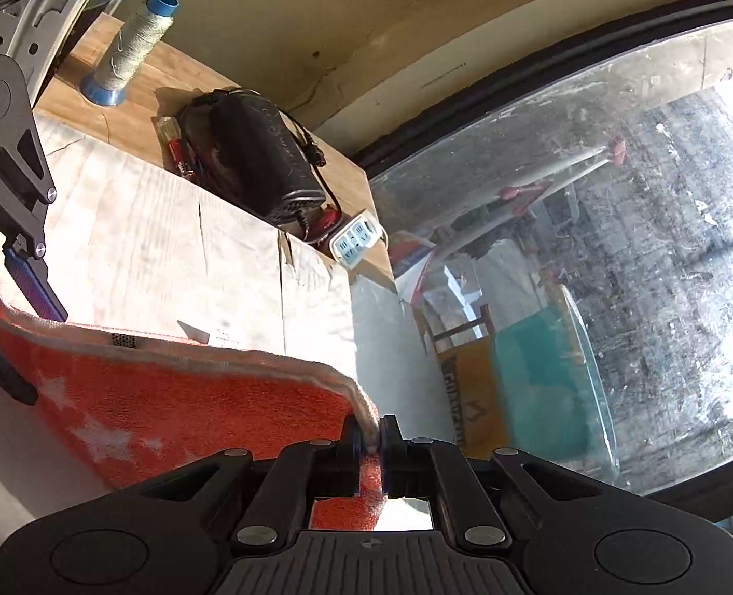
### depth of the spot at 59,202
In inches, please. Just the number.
7.9

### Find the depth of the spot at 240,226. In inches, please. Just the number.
13.8

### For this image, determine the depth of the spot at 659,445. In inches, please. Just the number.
15.4

